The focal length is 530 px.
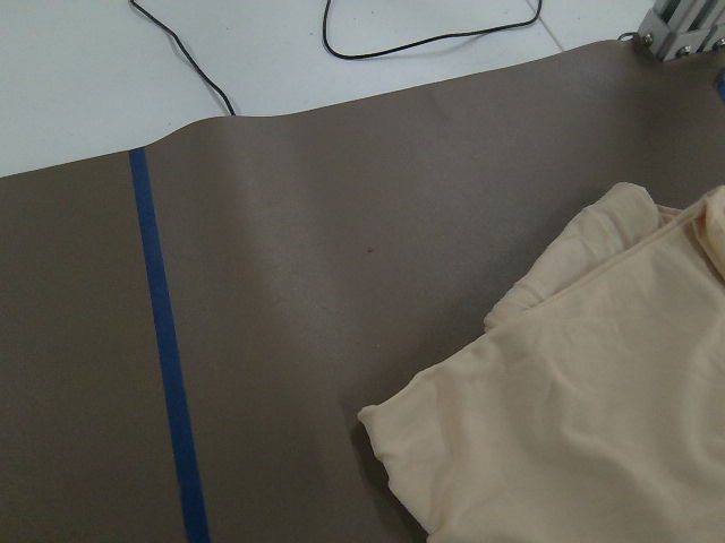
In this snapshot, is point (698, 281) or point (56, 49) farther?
point (56, 49)

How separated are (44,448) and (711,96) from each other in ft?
1.526

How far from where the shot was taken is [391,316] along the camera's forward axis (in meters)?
0.287

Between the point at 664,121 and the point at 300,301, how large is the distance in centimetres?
27.5

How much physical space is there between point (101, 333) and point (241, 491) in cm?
11.3

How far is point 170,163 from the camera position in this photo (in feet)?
1.085

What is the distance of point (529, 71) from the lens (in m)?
0.376

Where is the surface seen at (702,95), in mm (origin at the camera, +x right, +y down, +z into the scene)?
(239, -126, 369)

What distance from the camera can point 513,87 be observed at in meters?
0.369

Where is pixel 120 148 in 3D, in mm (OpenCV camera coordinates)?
(-217, -113, 472)

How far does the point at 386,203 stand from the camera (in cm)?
32.1

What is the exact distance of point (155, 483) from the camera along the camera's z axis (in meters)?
0.245

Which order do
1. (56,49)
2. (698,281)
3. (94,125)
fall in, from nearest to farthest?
(698,281) → (94,125) → (56,49)

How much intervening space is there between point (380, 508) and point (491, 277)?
137mm

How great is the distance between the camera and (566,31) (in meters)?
0.565

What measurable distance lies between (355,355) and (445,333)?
0.050 metres

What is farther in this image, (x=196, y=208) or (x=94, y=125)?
(x=94, y=125)

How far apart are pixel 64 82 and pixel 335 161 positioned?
34.3 cm

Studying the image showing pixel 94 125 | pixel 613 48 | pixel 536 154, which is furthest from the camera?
pixel 94 125

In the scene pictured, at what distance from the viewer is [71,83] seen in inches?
20.00

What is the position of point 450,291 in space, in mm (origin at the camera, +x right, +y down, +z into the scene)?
(49, 9, 295)

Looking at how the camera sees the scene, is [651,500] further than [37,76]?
No

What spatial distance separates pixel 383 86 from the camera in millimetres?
518
